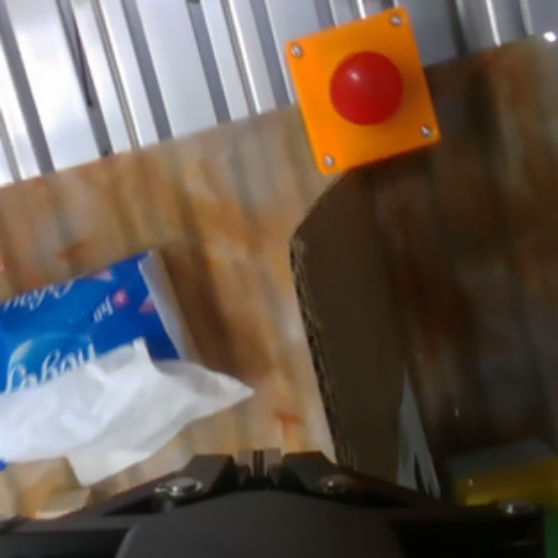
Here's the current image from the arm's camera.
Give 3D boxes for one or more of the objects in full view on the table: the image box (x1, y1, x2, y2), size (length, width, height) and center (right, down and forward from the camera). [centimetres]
1. brown cardboard box: [292, 168, 406, 481], [11.4, 5.5, 28.6], [3.8, 1.0, 39.2] cm

